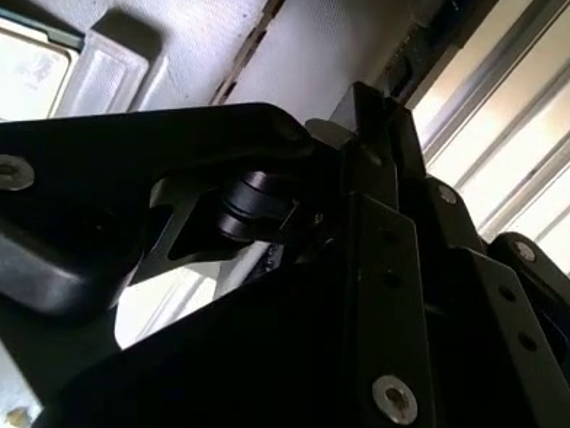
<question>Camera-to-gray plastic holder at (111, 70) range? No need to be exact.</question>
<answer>16 cm</answer>
